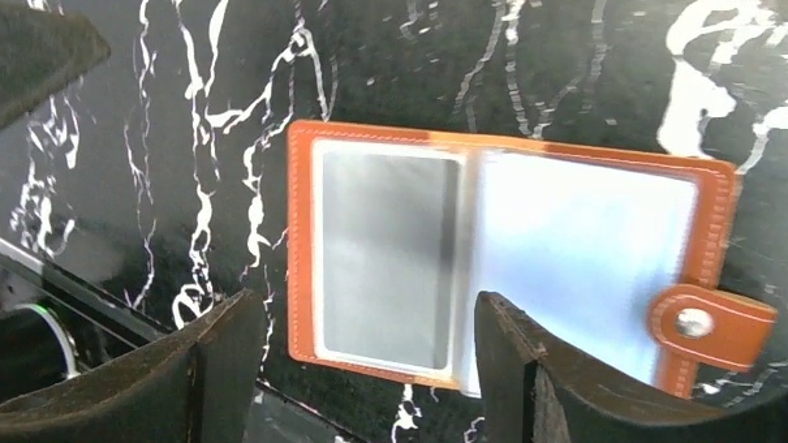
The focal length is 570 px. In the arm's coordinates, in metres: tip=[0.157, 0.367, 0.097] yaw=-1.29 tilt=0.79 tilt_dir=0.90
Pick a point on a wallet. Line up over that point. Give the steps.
Wallet: pixel (440, 215)
Going straight down, the gripper lands at: (464, 245)
Error right in the picture ≈ -0.010 m
Error up in the picture ≈ 0.010 m
Picture right, in the arm's axes = (cos(yaw), sin(yaw)) = (cos(-1.29), sin(-1.29)) = (0.277, -0.961)
Picture up, in the arm's axes = (-sin(yaw), cos(yaw)) = (0.961, 0.277)
Move = error right × picture right + error up × picture up = -0.010 × (0.277, -0.961) + 0.010 × (0.961, 0.277) = (0.007, 0.012) m
Goal = tip + move = (0.157, 0.367) + (0.007, 0.012) = (0.164, 0.379) m
Length of the move = √(0.007² + 0.012²) = 0.014 m
Already lined up (within 0.02 m)? 0.014 < 0.02, so yes
